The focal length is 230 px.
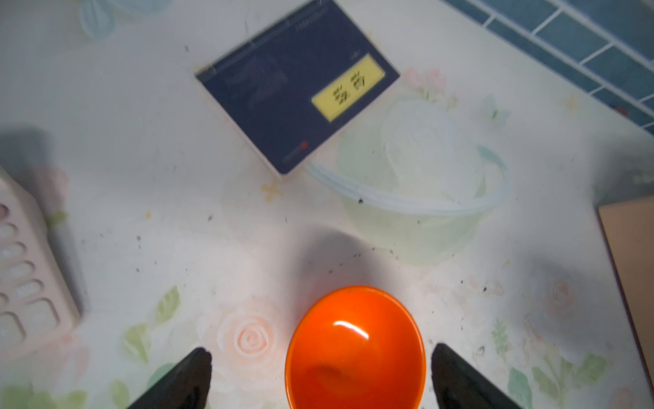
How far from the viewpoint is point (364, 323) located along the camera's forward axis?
207 mm

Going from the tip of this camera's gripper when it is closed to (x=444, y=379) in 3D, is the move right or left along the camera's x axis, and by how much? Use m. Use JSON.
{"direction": "right", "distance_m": 0.043}

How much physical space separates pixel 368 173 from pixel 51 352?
12.24 inches

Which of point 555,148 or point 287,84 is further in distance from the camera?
point 555,148

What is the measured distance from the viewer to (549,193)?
312 mm

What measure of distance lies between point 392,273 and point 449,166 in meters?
0.145

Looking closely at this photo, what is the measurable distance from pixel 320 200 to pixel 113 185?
0.187 metres

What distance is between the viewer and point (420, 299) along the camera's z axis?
9.84 inches

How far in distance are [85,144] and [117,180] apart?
0.132 ft

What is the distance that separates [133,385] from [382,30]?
16.93 inches

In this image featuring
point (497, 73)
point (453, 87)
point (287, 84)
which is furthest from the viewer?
point (497, 73)

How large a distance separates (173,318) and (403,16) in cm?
41.7

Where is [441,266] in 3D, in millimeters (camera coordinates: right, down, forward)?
(138, 53, 261)

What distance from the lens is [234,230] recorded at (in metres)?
0.219

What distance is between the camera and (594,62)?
1.108 feet

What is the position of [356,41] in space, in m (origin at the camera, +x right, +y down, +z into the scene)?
(0.042, -0.192, 0.269)

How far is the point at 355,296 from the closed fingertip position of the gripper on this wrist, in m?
0.093

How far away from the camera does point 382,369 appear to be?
0.665ft

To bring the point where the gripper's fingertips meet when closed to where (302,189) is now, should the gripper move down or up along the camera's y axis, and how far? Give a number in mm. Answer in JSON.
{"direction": "up", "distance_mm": 76}

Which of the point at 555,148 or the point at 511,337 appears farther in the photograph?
the point at 555,148

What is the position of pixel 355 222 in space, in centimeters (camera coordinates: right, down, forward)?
(3.7, 0.7, 24.5)

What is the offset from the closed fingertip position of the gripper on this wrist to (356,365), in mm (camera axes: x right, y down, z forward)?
(33, 78, 115)

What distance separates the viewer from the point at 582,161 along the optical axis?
1.101 ft

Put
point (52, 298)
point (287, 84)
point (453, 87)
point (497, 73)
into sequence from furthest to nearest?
1. point (497, 73)
2. point (453, 87)
3. point (287, 84)
4. point (52, 298)

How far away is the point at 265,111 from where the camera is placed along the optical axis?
9.10 inches

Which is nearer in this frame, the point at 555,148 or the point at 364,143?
the point at 364,143

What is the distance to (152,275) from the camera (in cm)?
20.0
